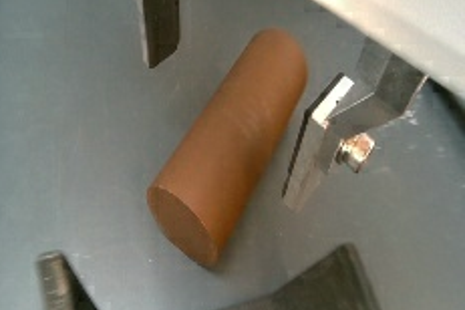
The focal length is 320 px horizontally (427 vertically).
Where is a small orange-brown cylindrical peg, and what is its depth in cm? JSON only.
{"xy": [200, 198], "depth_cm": 13.1}
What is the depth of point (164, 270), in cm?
15.8
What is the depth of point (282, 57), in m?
0.17
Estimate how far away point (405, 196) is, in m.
0.18
